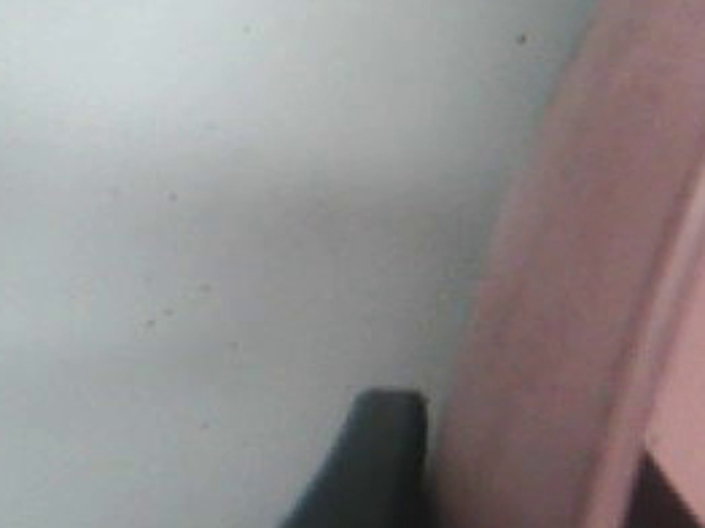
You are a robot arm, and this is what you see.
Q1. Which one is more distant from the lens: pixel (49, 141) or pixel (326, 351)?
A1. pixel (326, 351)

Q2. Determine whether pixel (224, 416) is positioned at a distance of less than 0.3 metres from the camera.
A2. yes

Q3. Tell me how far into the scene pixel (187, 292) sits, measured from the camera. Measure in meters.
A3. roughly 0.185 metres

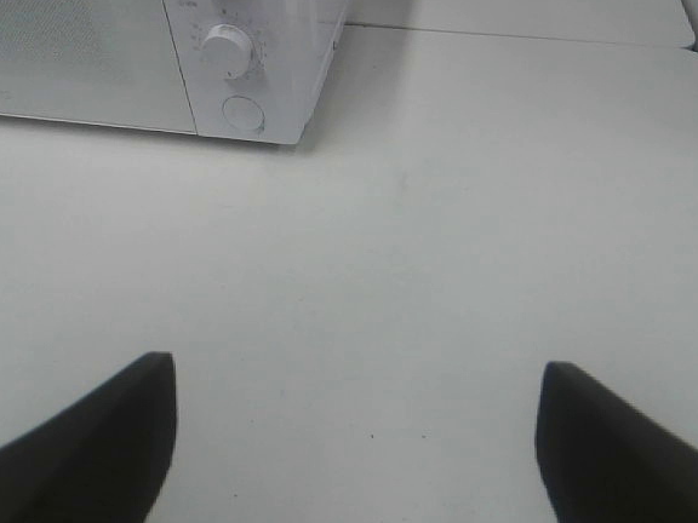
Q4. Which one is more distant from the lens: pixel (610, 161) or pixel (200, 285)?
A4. pixel (610, 161)

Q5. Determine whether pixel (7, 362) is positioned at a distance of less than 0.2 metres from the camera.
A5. no

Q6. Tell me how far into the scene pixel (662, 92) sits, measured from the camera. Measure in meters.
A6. roughly 0.584 metres

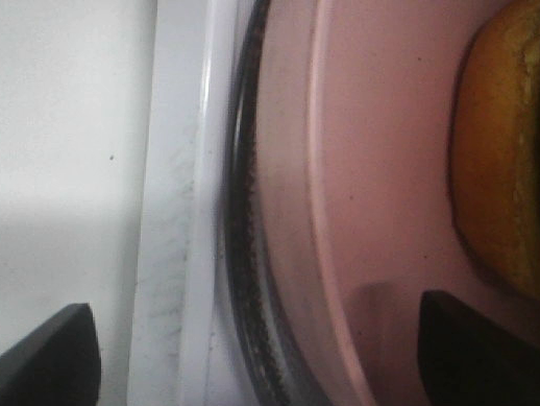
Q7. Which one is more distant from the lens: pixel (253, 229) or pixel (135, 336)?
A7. pixel (135, 336)

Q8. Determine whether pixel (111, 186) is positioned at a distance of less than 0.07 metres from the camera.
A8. no

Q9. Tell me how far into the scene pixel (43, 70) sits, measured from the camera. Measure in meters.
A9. roughly 0.140 metres

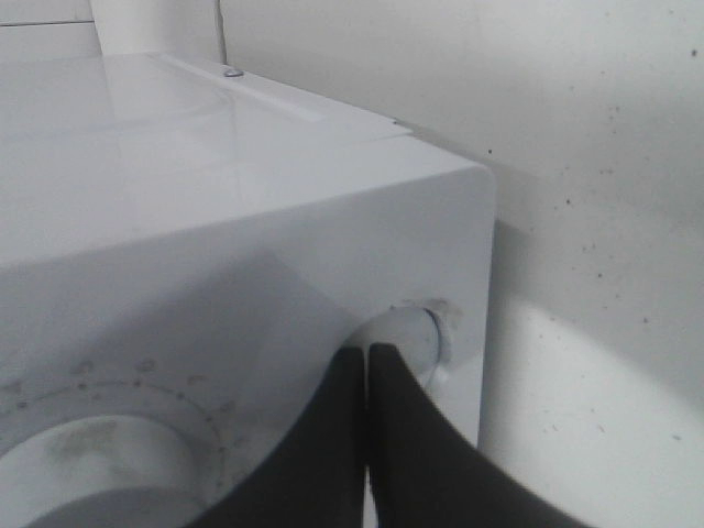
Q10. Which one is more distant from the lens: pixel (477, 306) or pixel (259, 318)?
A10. pixel (477, 306)

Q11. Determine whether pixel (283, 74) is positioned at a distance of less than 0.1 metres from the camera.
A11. no

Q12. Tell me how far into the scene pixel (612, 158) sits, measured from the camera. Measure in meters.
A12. roughly 0.112 metres

